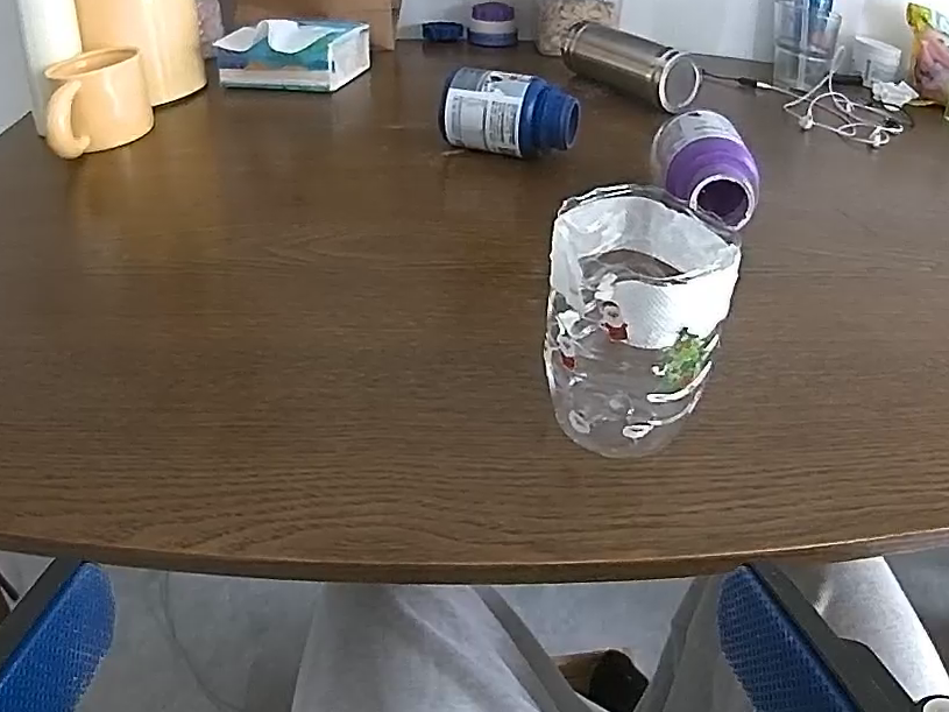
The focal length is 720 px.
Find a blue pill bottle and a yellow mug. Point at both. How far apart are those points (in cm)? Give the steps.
Blue pill bottle: at (491, 108), depth ~ 49.4 cm
Yellow mug: at (98, 108), depth ~ 55.5 cm
Difference in the image plane ~ 33.0 cm
Depth difference = 55.5 - 49.4 = 6.1 cm
Straight-line distance = sqrt(difference in the image plane**2 + depth difference**2) = sqrt(33.0**2 + 6.1**2) = 33.6 cm
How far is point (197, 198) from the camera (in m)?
0.485
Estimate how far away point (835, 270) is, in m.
0.401
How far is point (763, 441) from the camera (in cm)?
28.6
